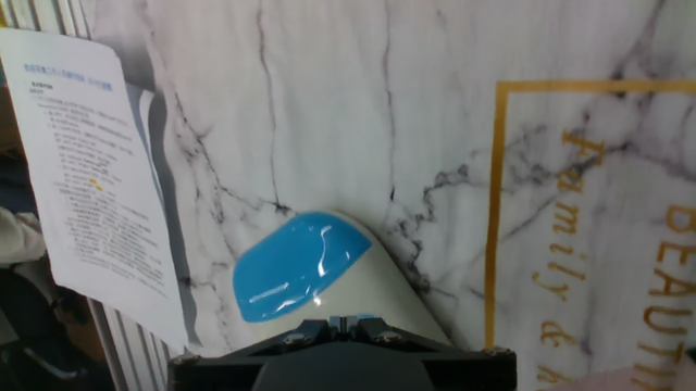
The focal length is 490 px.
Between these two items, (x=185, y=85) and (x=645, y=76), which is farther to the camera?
(x=185, y=85)

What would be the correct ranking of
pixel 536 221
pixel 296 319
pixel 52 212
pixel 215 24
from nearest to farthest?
1. pixel 536 221
2. pixel 215 24
3. pixel 296 319
4. pixel 52 212

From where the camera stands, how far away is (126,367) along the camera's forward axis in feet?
2.056

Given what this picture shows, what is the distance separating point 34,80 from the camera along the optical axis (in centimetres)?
46.0

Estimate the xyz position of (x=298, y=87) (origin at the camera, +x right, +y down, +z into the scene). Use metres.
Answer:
(-0.032, -0.063, 0.298)

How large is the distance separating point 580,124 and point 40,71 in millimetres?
455

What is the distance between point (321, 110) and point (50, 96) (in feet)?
1.017

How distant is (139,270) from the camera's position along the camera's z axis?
498 millimetres

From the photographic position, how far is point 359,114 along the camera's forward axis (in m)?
0.281

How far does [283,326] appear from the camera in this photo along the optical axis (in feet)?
1.134

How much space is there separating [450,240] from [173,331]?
347mm

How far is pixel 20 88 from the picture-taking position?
1.563 feet

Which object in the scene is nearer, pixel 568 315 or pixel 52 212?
pixel 568 315

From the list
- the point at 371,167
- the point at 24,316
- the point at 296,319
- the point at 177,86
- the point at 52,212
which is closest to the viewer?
the point at 371,167

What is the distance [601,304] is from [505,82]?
121 millimetres

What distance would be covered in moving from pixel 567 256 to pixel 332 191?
5.63 inches

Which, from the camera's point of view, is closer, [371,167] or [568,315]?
[568,315]

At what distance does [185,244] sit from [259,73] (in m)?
0.198

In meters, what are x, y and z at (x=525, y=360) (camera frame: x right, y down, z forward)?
(0.101, 0.098, 0.286)

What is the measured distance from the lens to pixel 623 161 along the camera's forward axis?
0.707ft

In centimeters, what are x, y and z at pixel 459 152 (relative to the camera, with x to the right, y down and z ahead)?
(5.6, -2.0, 25.6)

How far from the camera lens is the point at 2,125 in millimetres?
1409

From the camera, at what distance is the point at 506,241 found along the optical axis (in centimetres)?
26.2
